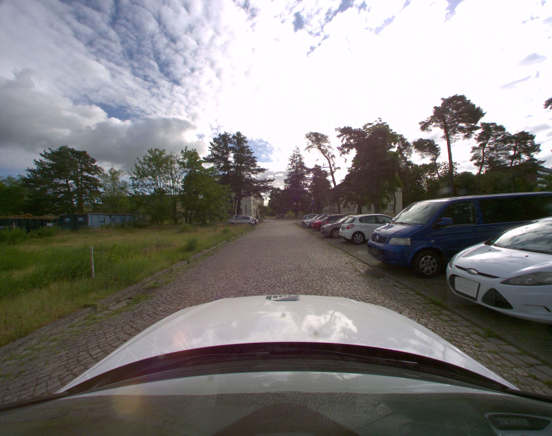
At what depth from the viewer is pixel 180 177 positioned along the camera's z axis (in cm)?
2840

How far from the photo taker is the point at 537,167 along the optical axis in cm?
3911

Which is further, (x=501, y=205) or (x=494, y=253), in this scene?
(x=501, y=205)

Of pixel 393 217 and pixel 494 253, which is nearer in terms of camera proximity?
pixel 494 253

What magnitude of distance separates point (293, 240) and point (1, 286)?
33.5 feet

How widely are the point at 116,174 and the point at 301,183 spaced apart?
5381cm

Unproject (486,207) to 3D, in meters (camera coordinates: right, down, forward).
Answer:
(5.09, -0.23, 5.10)

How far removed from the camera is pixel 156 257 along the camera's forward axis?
680 cm

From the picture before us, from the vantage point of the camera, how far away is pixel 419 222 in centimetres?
525

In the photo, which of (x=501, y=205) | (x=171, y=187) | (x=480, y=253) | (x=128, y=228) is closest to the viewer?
(x=480, y=253)

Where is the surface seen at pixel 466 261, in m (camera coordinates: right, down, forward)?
(3.12, 0.74, 3.46)

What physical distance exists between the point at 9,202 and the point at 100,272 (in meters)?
76.2

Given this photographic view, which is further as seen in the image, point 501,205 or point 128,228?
point 128,228

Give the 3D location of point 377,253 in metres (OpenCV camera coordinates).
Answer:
(2.66, 0.97, 5.61)

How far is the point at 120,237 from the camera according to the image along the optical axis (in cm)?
1580

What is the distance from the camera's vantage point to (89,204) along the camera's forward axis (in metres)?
49.8

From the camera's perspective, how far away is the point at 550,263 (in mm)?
2712

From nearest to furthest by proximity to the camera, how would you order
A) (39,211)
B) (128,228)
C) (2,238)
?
(2,238)
(128,228)
(39,211)

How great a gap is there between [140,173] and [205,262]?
22269mm

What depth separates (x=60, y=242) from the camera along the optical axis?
13.2m

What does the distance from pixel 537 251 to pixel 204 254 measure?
9.22 metres

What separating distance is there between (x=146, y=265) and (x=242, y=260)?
2.79m

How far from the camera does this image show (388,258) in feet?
17.4
